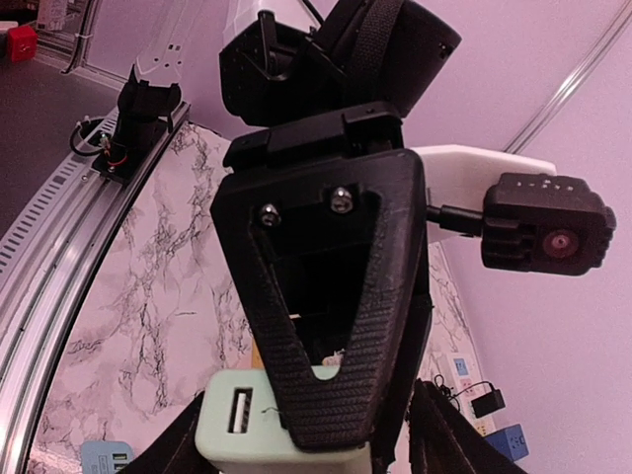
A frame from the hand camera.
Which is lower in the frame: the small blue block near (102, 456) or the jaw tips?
the small blue block near (102, 456)

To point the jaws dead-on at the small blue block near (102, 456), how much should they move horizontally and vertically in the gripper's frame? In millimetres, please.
left by 180 mm / down by 181 mm

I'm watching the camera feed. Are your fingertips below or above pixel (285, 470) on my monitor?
above

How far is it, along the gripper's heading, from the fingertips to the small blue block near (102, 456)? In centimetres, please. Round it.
5 cm

